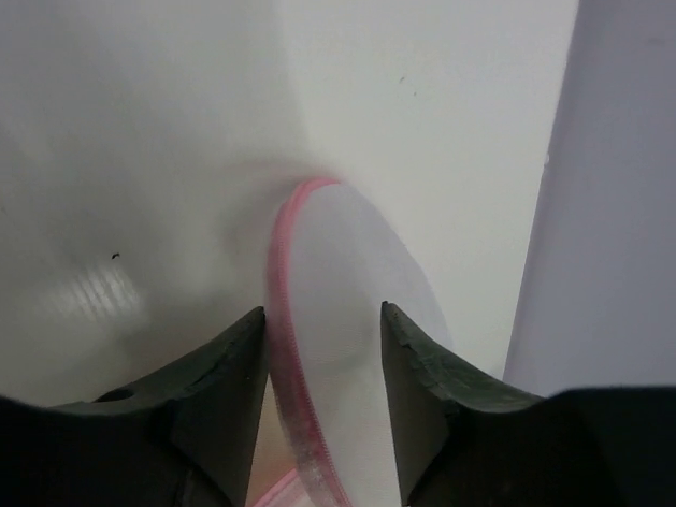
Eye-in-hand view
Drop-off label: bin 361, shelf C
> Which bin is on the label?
The label says bin 361.
> Calculate the distance from the spot at <349, 287> to the point at <70, 91>. Measure in cm.
16.4
> distance camera the spot at <349, 287>
Measure in cm.
24.6
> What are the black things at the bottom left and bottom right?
They are the fingers of a gripper.
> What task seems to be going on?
Grasping or handling a thin, pink-edged item
> Tell me how far it is between the point at <432, 401> and the point at <426, 247>. Measure in cm.
24.1
> Relative to the camera, is the point at <426, 247> nearer than the point at <432, 401>?
nope
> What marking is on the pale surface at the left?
Short, faint light stripes
